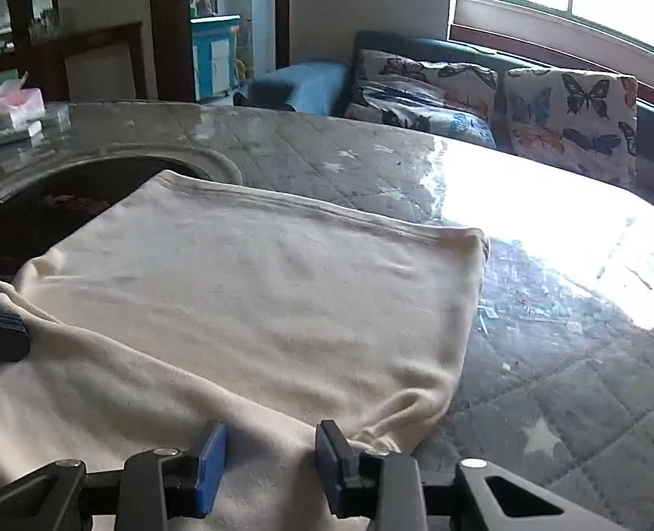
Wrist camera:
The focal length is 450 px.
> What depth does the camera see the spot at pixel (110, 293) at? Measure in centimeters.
24.4 centimeters
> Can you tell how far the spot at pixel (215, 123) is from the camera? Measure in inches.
22.0 inches
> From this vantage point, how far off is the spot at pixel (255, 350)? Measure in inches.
8.4 inches
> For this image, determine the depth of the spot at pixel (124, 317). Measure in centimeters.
22.6 centimeters
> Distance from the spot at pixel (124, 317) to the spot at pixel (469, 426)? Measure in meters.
0.188 meters
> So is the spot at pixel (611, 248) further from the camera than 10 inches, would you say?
yes
